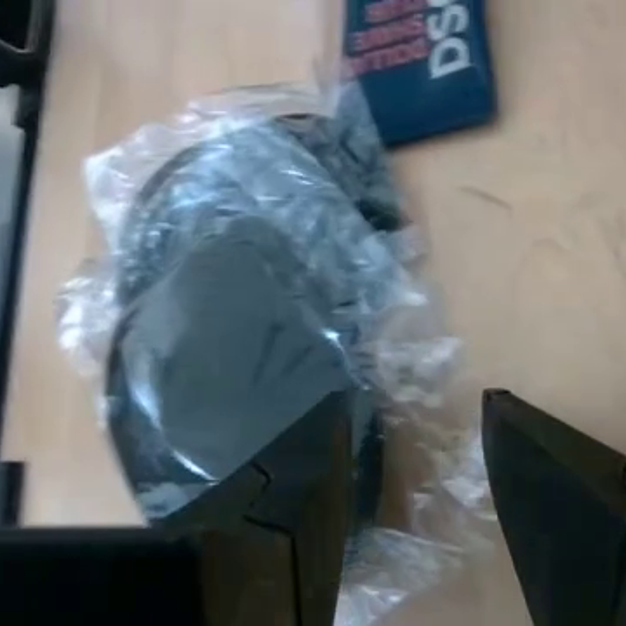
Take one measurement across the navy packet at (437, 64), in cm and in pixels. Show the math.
True span ≈ 3.3 cm
Endpoints: (358, 74), (489, 59)
Apparent span = √((489 − 358)² + (74 − 59)²) = 132 px
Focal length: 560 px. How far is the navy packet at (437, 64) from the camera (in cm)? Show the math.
Distance = focal length × true span ÷ apparent span = 560 × 3.3 ÷ 132 = 14.0 cm
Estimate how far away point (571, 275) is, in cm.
11.2
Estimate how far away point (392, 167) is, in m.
0.140
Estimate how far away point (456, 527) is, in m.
0.112
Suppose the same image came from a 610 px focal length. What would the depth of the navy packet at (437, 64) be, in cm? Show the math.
Distance = focal length × true span ÷ apparent span = 610 × 3.3 ÷ 132 = 15.2 cm
